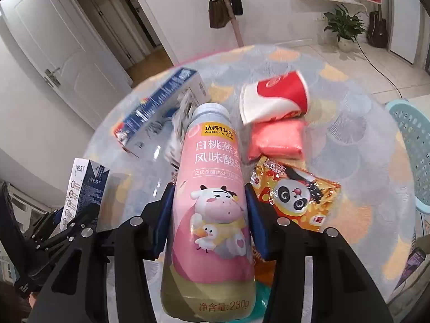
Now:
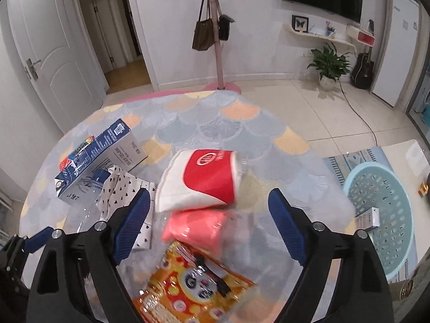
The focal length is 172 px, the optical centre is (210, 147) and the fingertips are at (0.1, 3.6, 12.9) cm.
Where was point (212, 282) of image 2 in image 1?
[305, 188]
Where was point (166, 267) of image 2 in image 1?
[257, 185]
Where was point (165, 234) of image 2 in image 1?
[251, 150]
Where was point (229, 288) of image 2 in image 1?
[321, 192]
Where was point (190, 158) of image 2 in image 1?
[258, 85]
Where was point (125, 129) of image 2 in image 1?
[191, 72]
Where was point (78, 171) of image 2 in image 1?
[146, 117]
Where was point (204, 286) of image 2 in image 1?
[298, 196]
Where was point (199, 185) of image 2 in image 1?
[277, 95]
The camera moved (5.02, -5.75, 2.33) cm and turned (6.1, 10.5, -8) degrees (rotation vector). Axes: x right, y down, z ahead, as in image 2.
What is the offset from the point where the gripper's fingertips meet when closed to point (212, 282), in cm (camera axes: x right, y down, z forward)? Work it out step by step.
In image 1: (305, 188)
Lens distortion: too large to triangulate
Depth by eye ≈ 11.6 cm
Right of the camera ≈ 0.2 cm
Down from the camera ≈ 11.8 cm
From the fingertips = (right, down, depth) − fingertips = (0.2, 11.8, 11.6) − (0.1, 3.6, 12.9) = (0.1, 8.2, -1.3) cm
Between the fingers? no
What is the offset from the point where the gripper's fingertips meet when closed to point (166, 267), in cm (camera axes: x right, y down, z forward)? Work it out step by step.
In image 1: (257, 185)
Lens distortion: too large to triangulate
Depth by eye ≈ 12.8 cm
Right of the camera ≈ -4.1 cm
Down from the camera ≈ 11.2 cm
From the fingertips = (right, down, depth) − fingertips = (-4.1, 11.2, 12.8) − (0.1, 3.6, 12.9) = (-4.2, 7.6, -0.1) cm
Between the fingers? no
